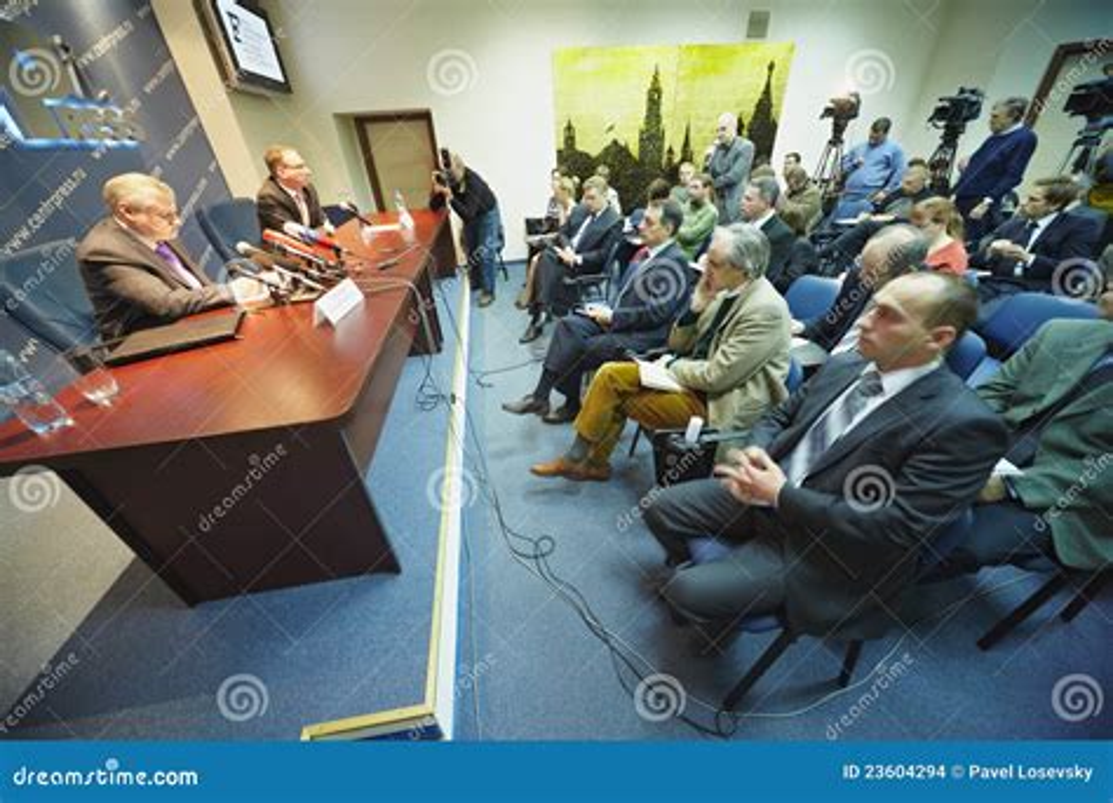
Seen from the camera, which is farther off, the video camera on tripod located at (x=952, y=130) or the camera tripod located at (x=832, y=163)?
the camera tripod
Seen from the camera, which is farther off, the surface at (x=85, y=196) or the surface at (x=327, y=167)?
the surface at (x=327, y=167)
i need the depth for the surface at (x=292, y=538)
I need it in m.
1.59m
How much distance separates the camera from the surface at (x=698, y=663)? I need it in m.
1.58m
